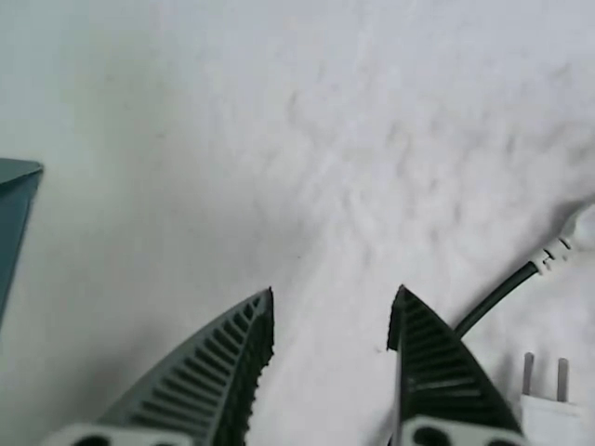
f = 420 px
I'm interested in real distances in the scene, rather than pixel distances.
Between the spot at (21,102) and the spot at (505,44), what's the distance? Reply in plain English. Measured point to point, the spot at (21,102) and the spot at (505,44) are 22.8 cm apart.
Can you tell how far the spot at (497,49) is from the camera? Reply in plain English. From the lens, the spot at (497,49) is about 18.9 cm away.
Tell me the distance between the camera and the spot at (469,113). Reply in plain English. The estimated depth of the spot at (469,113) from the camera is 18.5 cm.
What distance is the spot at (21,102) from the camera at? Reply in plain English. The spot at (21,102) sits 20.2 cm from the camera.
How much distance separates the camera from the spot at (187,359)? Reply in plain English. The depth of the spot at (187,359) is 9.5 cm.
